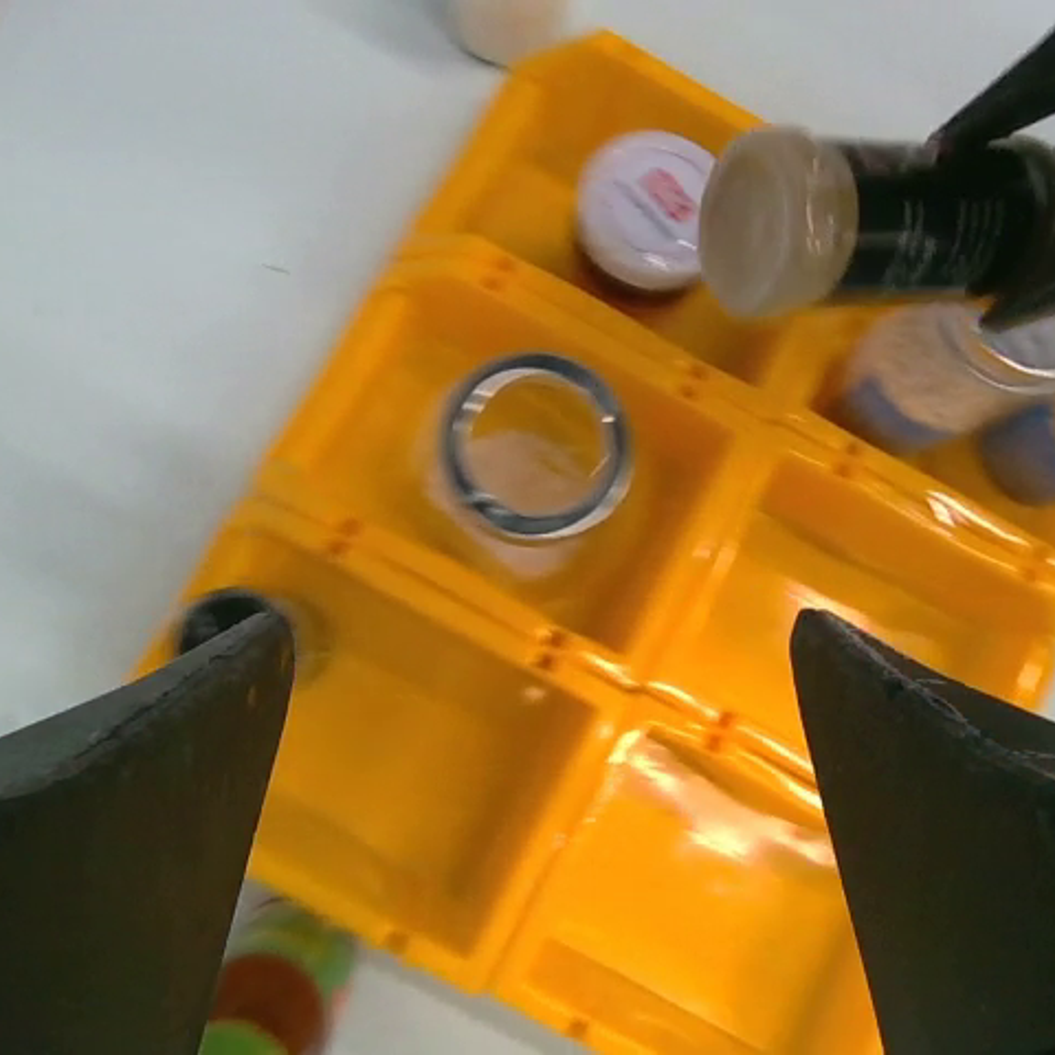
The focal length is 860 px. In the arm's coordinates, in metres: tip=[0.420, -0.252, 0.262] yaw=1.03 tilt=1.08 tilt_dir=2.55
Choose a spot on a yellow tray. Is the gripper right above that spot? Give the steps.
Yellow tray: pixel (539, 790)
Where the gripper would land: (498, 679)
Error right in the image ≈ 0.015 m
Error up in the image ≈ -0.044 m
Image right, in the arm's axes = (cos(yaw), sin(yaw)) = (cos(1.03), sin(1.03)) = (0.515, 0.857)
Image up, in the arm's axes = (-sin(yaw), cos(yaw)) = (-0.857, 0.515)
Move = error right × image right + error up × image up = 0.015 × (0.515, 0.857) + (-0.044) × (-0.857, 0.515) = (0.045, -0.010) m
Target = tip + move = (0.420, -0.252) + (0.045, -0.010) = (0.465, -0.262) m
Length of the move = √(0.045² + (-0.010)²) = 0.046 m
Lined up (within 0.02 m)? 0.046 ≥ 0.02, so no
